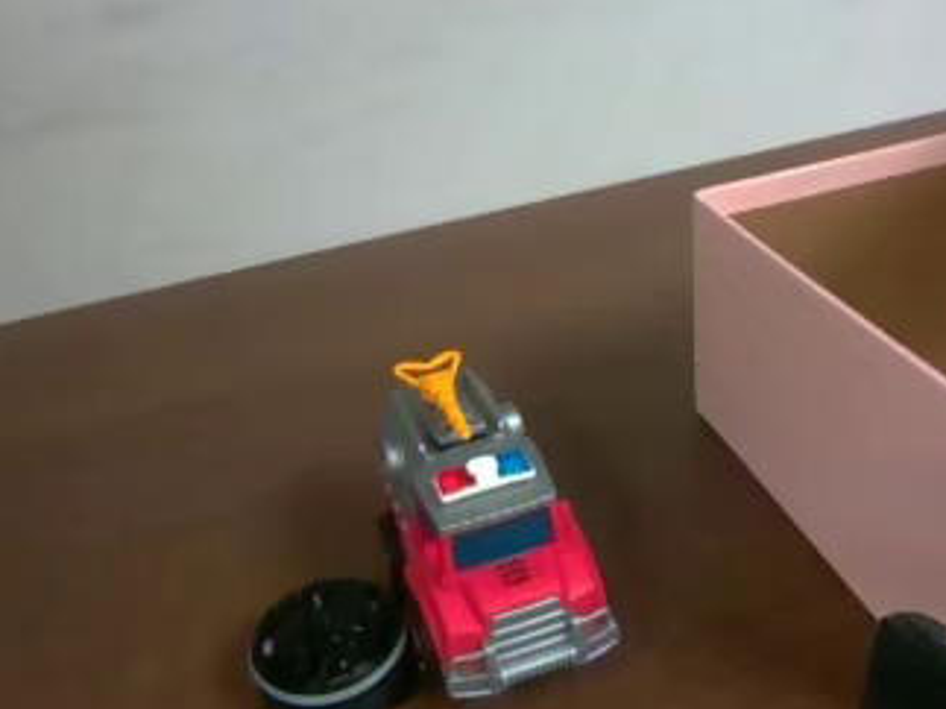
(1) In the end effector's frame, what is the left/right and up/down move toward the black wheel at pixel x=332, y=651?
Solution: 2.8 cm left / 15.3 cm down
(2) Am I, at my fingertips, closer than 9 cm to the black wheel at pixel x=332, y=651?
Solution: nope
